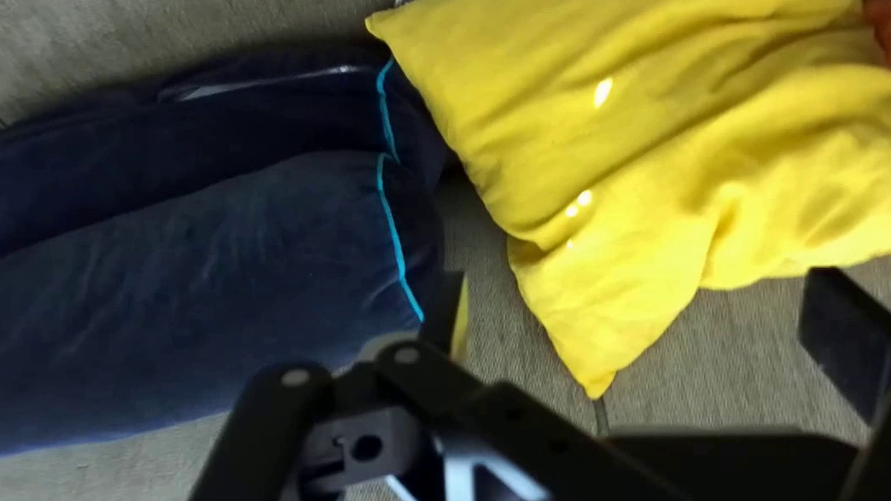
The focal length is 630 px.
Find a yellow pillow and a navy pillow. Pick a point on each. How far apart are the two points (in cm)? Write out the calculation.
Yellow pillow: at (689, 134), depth ≈ 46.6 cm
Navy pillow: at (275, 266), depth ≈ 45.6 cm
Difference across the image ≈ 31.9 cm
Depth difference = 46.6 - 45.6 = 1.0 cm
Straight-line distance = √(difference across the image² + depth difference²) = √(31.9² + 1.0²) = 31.9 cm
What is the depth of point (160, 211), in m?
0.50
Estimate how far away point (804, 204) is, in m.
0.46
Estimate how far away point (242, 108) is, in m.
0.56
